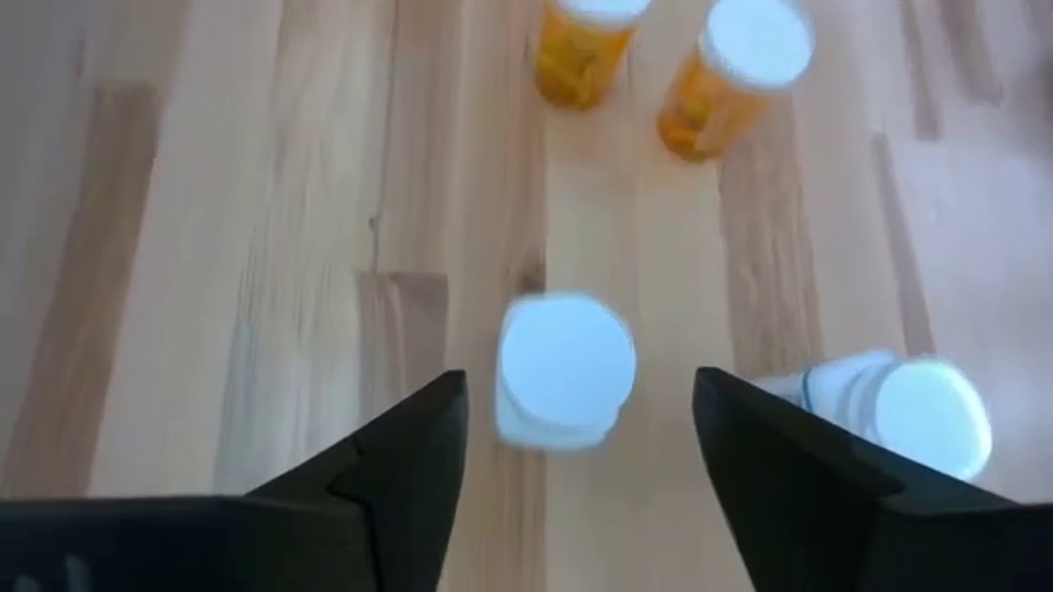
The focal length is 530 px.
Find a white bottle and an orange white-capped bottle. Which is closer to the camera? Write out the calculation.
White bottle: at (565, 347), depth: about 15.0 cm
Orange white-capped bottle: at (747, 60), depth: about 20.7 cm
Comparison: 15.0 < 20.7
Answer: white bottle
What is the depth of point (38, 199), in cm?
22.7
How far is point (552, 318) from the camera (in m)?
0.15
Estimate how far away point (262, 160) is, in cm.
24.4
